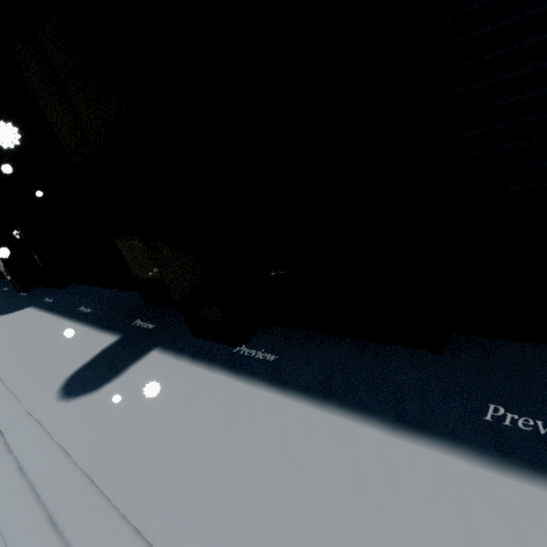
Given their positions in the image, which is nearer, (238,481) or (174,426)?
(238,481)

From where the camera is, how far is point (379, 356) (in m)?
3.37

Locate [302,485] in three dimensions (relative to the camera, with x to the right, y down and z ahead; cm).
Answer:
(19, 145, 247)

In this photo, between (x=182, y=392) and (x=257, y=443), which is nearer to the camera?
(x=257, y=443)

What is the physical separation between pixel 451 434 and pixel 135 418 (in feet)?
9.54

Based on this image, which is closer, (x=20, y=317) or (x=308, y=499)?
(x=308, y=499)

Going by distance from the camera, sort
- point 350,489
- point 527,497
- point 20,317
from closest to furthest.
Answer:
point 527,497, point 350,489, point 20,317

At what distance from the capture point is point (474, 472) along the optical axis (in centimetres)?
221

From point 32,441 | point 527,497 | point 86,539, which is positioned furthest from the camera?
point 32,441

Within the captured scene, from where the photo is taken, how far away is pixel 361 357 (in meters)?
3.43

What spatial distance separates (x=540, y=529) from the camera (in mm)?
1866

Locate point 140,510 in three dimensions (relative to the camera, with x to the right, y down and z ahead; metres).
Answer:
(-1.01, 1.80, 2.67)

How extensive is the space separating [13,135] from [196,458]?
280cm

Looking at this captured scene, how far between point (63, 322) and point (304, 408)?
6.21m

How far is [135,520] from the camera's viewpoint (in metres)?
2.61

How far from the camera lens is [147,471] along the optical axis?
301 cm

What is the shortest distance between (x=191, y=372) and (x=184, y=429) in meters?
0.86

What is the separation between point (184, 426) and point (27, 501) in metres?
1.74

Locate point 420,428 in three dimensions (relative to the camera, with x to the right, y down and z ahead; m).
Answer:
(1.02, 1.09, 2.60)

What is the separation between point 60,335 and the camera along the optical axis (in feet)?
21.7

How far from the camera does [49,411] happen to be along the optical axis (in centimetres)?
437

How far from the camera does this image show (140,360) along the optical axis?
4.78m

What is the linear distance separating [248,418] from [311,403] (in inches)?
22.9
